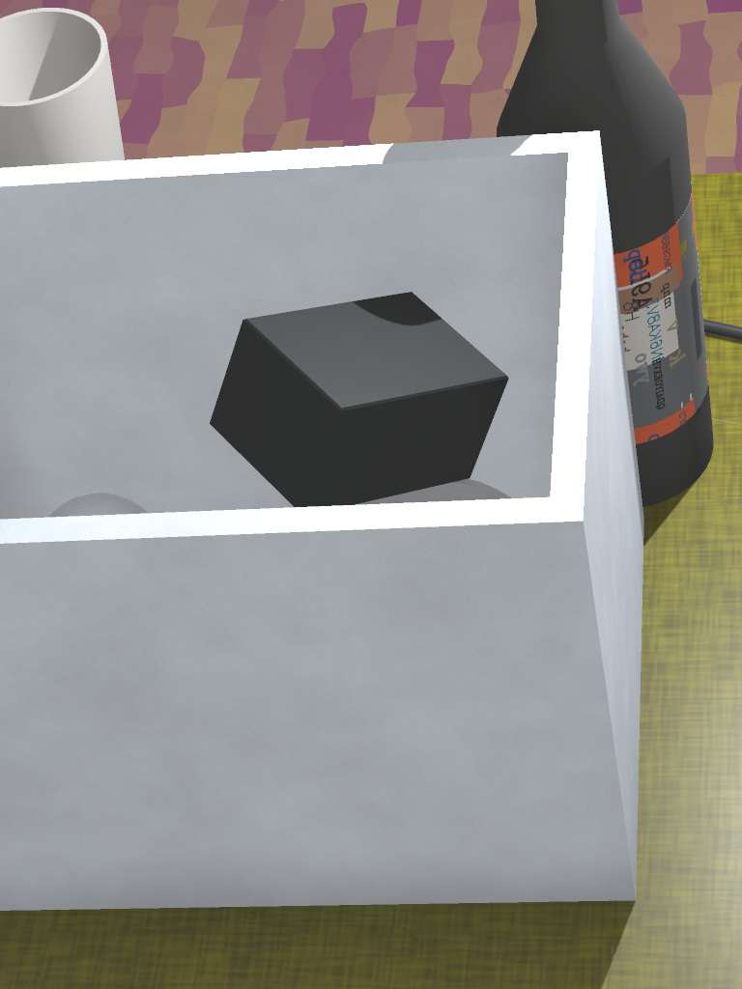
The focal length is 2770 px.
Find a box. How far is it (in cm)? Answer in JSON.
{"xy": [356, 400], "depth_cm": 99.6}
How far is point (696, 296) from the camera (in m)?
1.156
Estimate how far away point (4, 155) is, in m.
1.325
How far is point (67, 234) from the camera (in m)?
1.098
